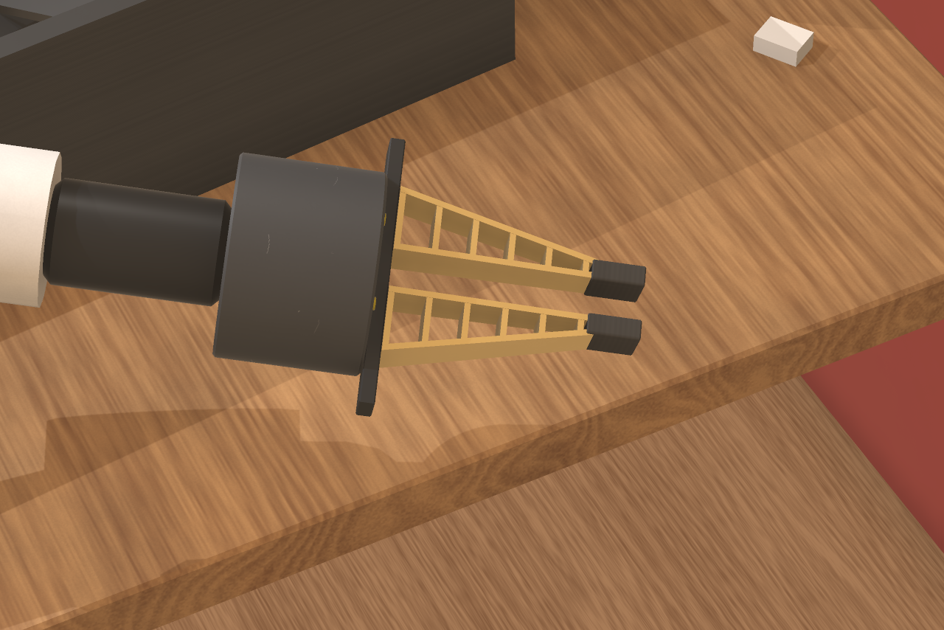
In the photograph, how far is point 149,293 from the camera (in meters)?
1.00

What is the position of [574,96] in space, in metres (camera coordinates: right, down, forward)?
(0.049, -0.104, 1.274)

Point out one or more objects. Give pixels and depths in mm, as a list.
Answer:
- block (783, 41): 1284 mm

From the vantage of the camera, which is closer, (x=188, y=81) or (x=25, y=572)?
(x=25, y=572)

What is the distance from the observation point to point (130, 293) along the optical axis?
1.00m

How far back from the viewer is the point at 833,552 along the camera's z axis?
1885mm

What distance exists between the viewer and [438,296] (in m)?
1.00

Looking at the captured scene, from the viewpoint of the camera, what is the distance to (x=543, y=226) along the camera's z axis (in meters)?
1.21

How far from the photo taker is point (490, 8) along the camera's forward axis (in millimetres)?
1261

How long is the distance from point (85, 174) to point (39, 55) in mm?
75

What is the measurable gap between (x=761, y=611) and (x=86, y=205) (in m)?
0.96

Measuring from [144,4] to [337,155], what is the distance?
144 millimetres

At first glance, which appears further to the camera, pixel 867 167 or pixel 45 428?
pixel 867 167

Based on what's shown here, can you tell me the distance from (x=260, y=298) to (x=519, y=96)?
0.33 m

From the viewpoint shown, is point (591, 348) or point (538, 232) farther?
point (538, 232)

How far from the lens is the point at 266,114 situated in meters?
1.22

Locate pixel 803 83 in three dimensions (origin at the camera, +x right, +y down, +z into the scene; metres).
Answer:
(0.158, -0.110, 1.276)

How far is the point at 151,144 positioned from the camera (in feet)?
3.92
